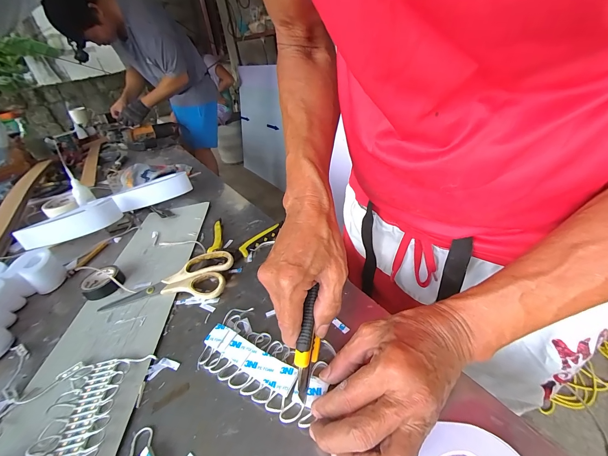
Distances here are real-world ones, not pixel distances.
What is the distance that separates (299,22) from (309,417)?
40.1 cm

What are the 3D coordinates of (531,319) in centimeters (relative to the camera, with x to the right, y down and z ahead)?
(18.2, 7.3, 22.6)

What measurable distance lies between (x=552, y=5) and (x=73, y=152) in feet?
4.787

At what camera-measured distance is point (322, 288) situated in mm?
264

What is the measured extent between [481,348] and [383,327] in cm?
7.9

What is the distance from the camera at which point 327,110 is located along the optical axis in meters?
0.334

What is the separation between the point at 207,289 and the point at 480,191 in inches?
13.84

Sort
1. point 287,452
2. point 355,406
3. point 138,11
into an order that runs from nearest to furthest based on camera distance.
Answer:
point 355,406 → point 287,452 → point 138,11

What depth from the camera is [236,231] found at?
52.2 cm

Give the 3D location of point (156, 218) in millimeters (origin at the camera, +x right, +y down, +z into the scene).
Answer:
(-322, -22, 614)

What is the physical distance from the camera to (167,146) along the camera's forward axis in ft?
3.730

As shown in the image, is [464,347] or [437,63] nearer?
[437,63]

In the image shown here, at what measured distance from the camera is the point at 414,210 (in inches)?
11.83

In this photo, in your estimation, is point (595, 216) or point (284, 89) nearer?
point (595, 216)

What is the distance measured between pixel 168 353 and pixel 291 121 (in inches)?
11.95

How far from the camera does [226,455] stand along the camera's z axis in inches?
9.25

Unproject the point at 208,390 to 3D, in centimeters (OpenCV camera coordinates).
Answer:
(-9.5, 16.2, 28.2)

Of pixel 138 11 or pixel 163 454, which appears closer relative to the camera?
pixel 163 454

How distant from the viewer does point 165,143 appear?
3.785 feet

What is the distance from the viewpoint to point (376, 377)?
20.5cm

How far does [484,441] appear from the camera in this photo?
215 millimetres

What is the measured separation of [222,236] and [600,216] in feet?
1.558

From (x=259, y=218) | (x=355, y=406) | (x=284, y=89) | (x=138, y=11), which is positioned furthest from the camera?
(x=138, y=11)
